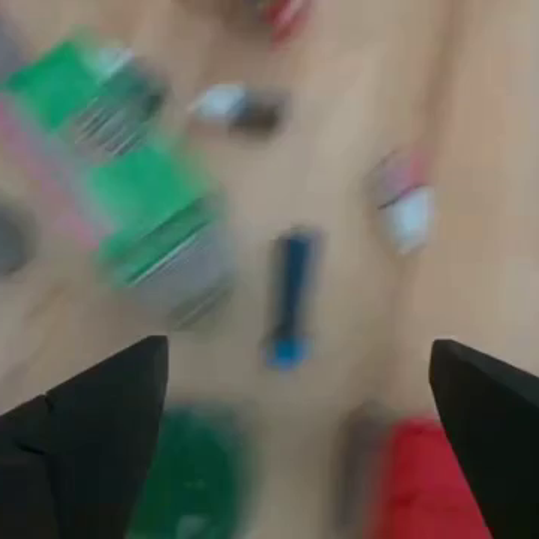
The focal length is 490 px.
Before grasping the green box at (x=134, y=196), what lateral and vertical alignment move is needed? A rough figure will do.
left: 5cm / up: 3cm
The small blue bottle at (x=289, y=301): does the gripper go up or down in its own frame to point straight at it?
down
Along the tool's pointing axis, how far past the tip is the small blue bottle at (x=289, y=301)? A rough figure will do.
about 13cm
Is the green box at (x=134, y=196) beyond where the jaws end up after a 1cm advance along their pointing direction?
yes
